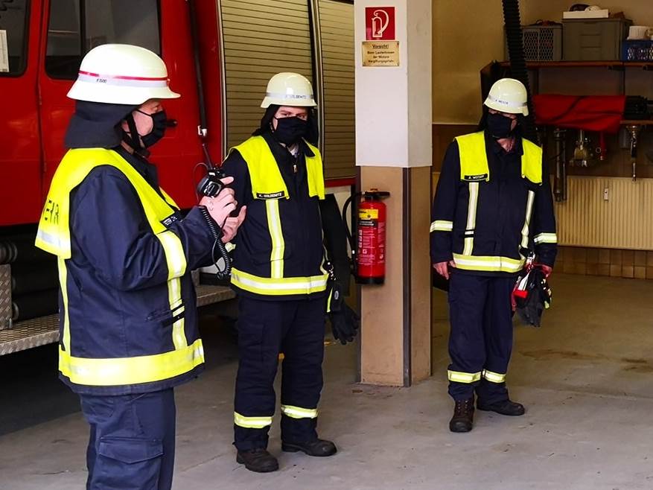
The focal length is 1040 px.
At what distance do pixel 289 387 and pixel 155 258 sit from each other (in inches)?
83.3

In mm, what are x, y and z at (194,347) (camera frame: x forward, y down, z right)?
(3477, 341, -440)

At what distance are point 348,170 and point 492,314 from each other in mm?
2724

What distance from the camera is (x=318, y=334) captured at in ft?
16.8

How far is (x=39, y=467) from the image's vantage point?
5.14 metres

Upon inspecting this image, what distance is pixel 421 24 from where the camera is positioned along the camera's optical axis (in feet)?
21.0

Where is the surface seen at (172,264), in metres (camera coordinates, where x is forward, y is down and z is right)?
(3.21, 0.06, -0.48)

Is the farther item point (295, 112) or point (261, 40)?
point (261, 40)

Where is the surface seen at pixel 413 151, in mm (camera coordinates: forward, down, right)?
(6387, -573, 534)

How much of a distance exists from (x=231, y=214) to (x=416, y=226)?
3030 mm

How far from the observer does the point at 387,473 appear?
16.3 ft

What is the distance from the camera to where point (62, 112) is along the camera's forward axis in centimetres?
574

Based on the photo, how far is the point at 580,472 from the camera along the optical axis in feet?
16.2

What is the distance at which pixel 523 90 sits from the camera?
5613mm

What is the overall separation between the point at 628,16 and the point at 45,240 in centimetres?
874

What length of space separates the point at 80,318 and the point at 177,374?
1.18 feet

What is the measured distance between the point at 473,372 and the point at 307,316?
3.65ft

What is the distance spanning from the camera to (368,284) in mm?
6359

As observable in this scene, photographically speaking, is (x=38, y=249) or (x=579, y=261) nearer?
(x=38, y=249)

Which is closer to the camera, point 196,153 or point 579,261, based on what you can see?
point 196,153

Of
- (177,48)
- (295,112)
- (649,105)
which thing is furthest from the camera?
(649,105)

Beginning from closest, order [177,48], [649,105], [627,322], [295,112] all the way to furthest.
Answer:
1. [295,112]
2. [177,48]
3. [627,322]
4. [649,105]

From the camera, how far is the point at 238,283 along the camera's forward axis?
197 inches
